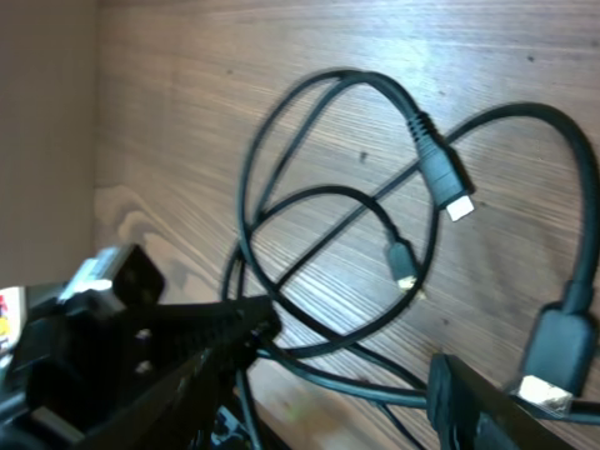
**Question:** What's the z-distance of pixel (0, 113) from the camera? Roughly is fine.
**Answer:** 67 cm

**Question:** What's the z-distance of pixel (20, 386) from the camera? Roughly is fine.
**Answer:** 16 cm

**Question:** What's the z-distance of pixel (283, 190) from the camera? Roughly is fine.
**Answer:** 44 cm

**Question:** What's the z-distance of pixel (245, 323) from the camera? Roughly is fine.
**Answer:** 20 cm

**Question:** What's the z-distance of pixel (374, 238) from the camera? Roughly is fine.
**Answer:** 36 cm

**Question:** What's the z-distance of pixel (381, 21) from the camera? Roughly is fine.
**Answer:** 33 cm

